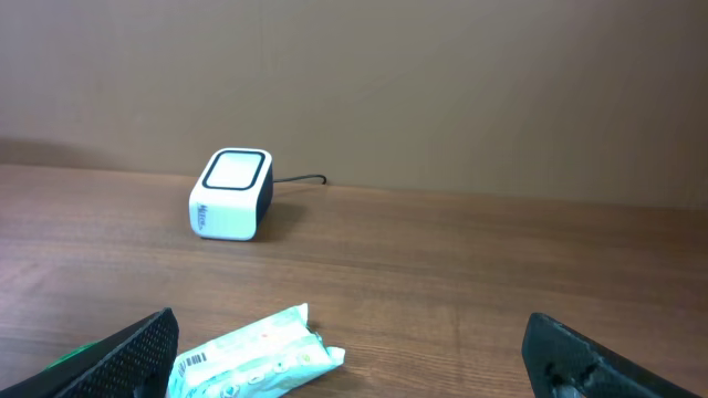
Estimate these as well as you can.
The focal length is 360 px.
### Suppose a leash fixed at the camera lets a toy go as far as the wipes packet at x=271, y=355 at most. Could the toy get to the white barcode scanner?
no

### Towing the white barcode scanner and the wipes packet at x=271, y=355 away from the lens together, is the white barcode scanner the trailing one?
no

### If detections are sorted by top-left-origin y in ascending order, which comes first, the wipes packet at x=271, y=355 or the white barcode scanner?
the white barcode scanner

### Which side of the wipes packet at x=271, y=355 do I put my fingers on to slide it farther from the gripper, left or right, in the camera view?
right

